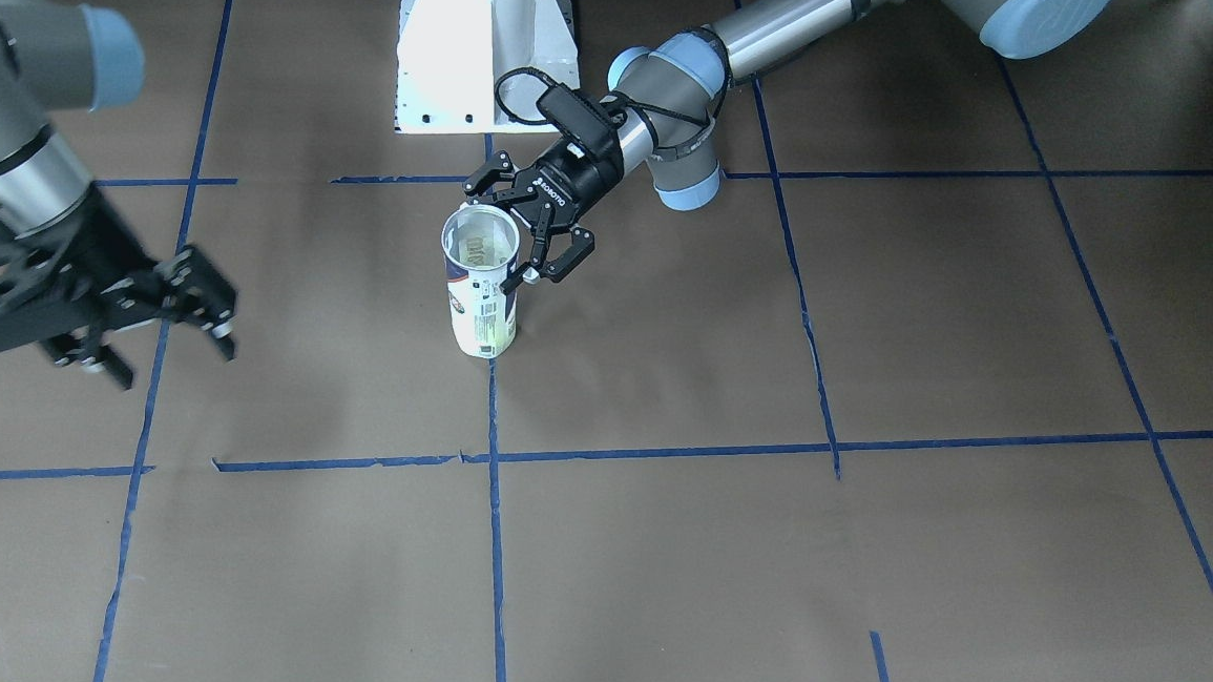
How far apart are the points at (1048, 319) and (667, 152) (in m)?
0.570
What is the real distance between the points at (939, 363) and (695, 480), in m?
0.360
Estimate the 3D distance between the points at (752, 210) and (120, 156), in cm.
86.5
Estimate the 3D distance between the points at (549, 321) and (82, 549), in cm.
57.7
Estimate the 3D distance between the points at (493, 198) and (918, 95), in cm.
74.9
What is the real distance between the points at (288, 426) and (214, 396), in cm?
9.5
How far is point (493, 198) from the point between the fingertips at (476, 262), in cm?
6.8
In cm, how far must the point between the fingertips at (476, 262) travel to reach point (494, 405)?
19.2
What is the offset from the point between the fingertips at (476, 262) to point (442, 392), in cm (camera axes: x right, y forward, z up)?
-5.2, 12.4, -13.7
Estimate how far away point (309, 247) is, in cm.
93.7
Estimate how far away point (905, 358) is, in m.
0.916
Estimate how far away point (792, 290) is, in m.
0.948
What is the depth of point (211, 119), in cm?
101.4
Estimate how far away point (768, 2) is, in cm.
85.3
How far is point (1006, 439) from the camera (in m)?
0.875
